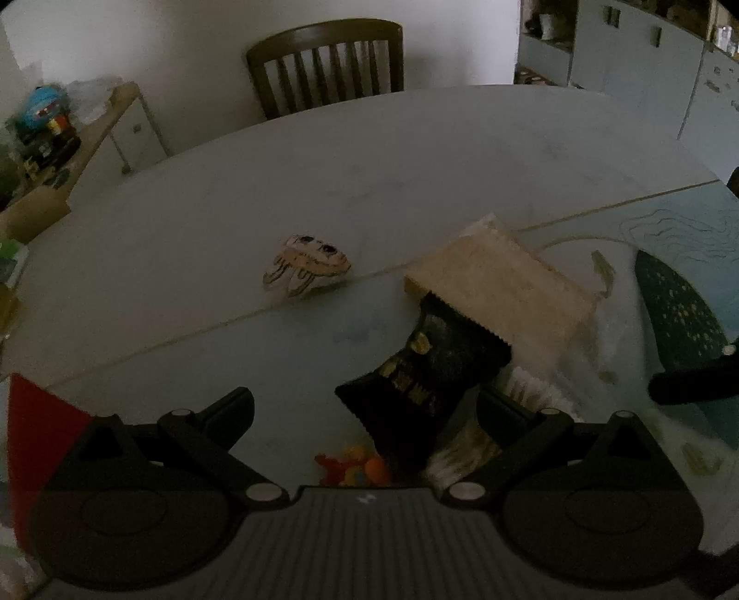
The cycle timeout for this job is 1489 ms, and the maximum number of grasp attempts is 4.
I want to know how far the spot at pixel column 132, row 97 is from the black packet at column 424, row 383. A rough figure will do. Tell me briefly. My estimate is 105 cm.
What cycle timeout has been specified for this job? The specified cycle timeout is 1489 ms.
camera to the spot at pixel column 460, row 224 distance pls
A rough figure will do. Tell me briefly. It's 26 cm away.
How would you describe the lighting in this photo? Dim and rather dark.
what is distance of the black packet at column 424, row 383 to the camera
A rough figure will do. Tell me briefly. 15 cm from the camera.
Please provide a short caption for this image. A gripper above a table of assorted small items.
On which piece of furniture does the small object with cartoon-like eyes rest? It rests on the large table.
